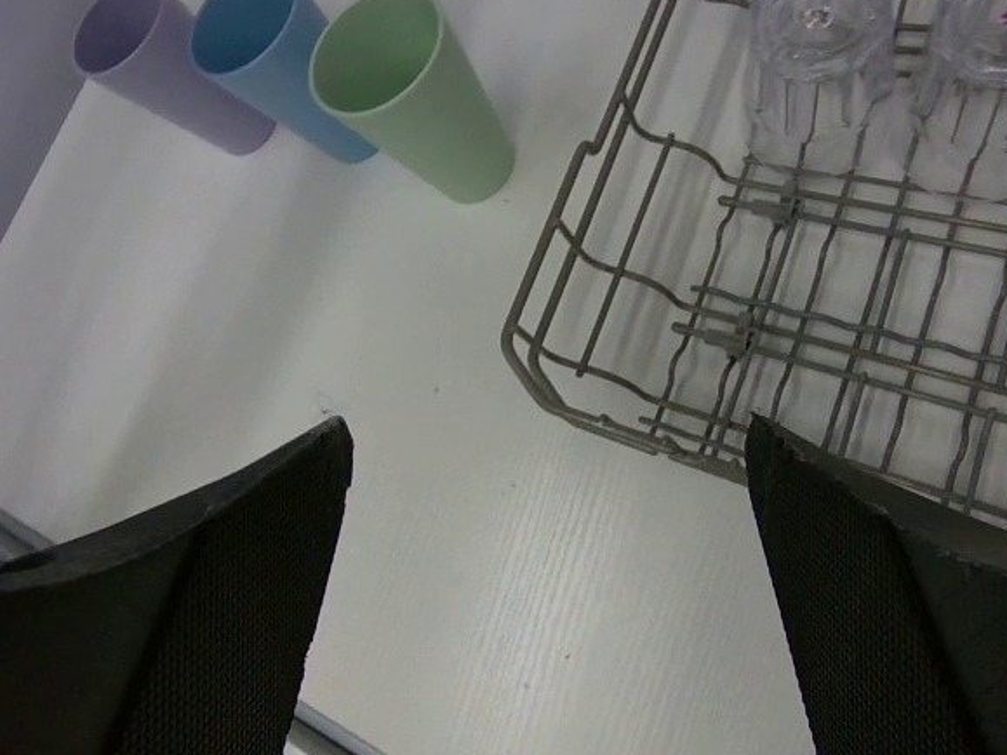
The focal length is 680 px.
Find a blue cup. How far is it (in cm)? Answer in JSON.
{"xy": [256, 28], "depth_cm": 46.8}
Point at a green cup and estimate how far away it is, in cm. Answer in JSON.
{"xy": [392, 72], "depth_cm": 42.8}
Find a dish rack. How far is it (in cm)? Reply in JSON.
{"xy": [926, 333], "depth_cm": 34.5}
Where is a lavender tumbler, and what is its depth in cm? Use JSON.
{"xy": [117, 28], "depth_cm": 50.7}
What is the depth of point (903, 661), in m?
0.082
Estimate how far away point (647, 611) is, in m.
0.357
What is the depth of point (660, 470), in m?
0.377
